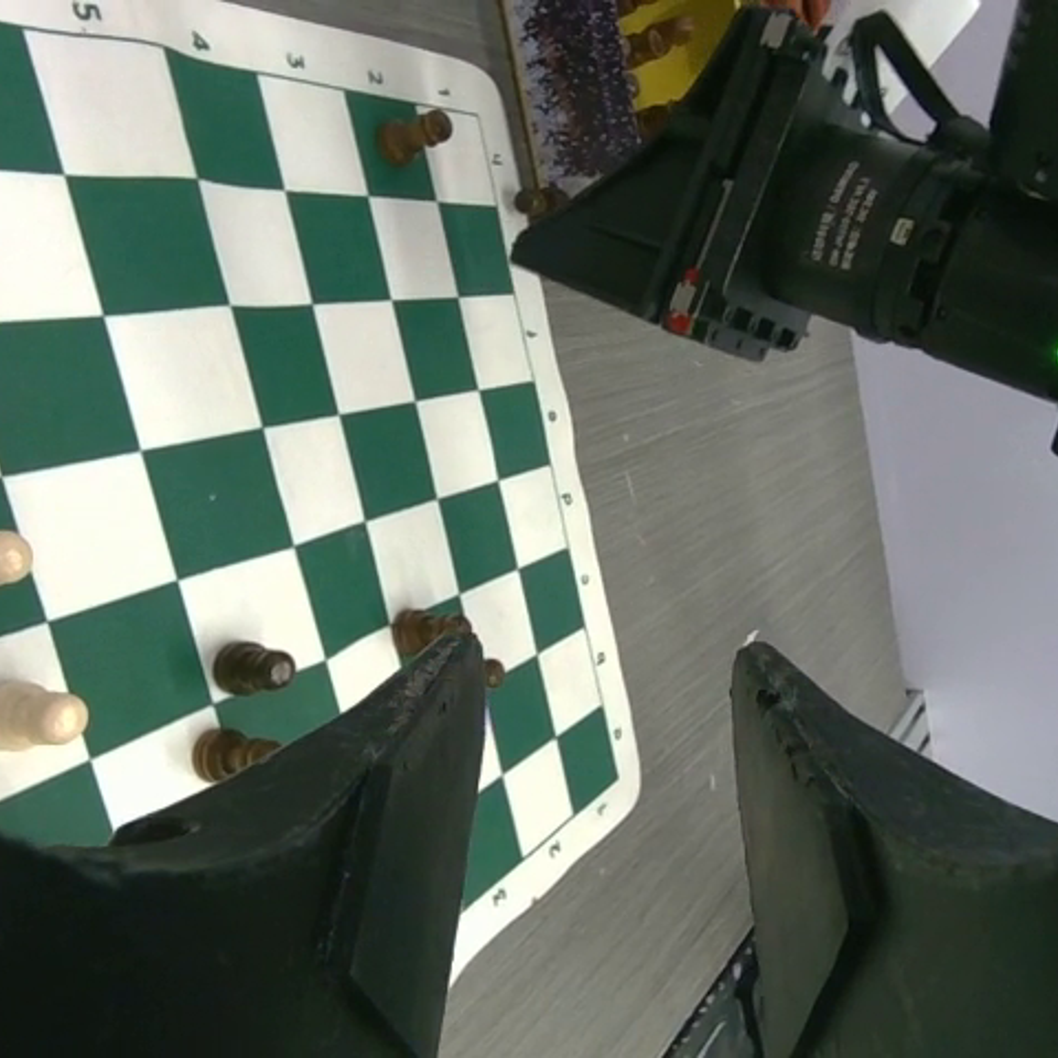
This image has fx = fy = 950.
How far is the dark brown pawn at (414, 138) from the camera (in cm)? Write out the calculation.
Real size ≈ 2.9 cm
Edge pixels: (378, 147), (453, 129)
Size in the image = √((453 - 378)² + (147 - 129)²) = 77 px
Depth = focal length × real size / size in the image = 950 × 2.9 / 77 = 35.8 cm
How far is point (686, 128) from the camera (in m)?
0.31
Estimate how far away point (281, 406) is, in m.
0.30
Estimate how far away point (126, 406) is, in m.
0.26
